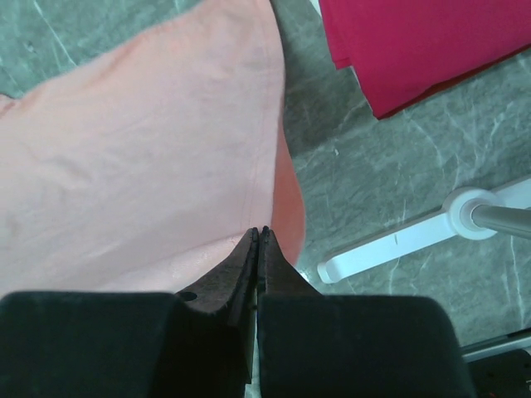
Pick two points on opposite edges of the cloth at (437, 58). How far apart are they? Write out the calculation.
Actual size ≈ 16.4 cm
Opposite edges: (332, 58), (504, 58)
Apparent size = 504 - 332 = 172 px
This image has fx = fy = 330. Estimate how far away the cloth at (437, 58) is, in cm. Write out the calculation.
Depth = focal length × actual size / apparent size = 330 × 16.4 / 172 = 31.5 cm
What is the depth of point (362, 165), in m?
0.398
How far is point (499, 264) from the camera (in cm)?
37.6
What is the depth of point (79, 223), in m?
0.452
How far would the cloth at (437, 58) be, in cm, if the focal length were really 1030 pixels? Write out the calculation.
Depth = focal length × actual size / apparent size = 1030 × 16.4 / 172 = 98.2 cm
